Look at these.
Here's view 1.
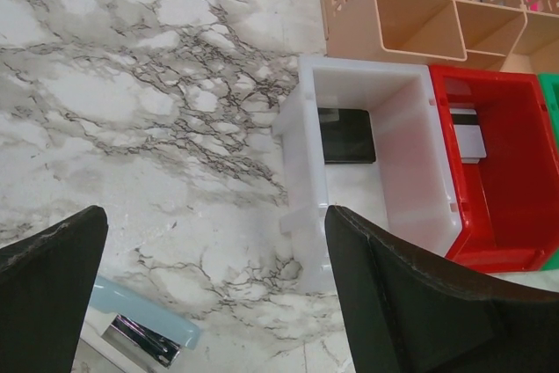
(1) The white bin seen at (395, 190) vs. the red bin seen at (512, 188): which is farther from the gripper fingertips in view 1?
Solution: the red bin
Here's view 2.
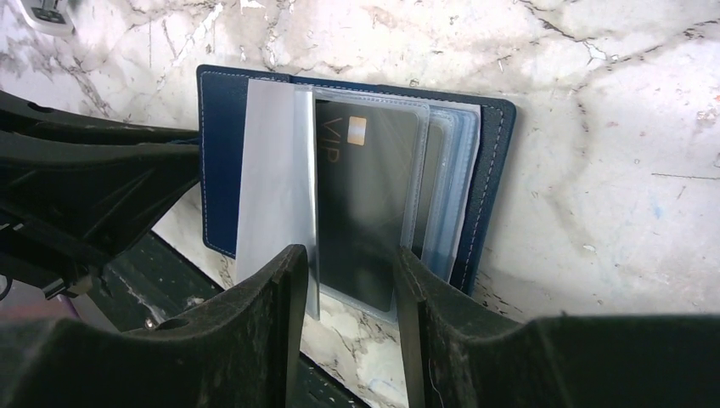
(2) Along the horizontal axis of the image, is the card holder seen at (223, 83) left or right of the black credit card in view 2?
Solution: left
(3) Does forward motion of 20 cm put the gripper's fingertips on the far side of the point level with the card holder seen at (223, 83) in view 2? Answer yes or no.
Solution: yes
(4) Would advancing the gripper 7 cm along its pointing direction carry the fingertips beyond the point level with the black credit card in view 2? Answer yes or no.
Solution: yes
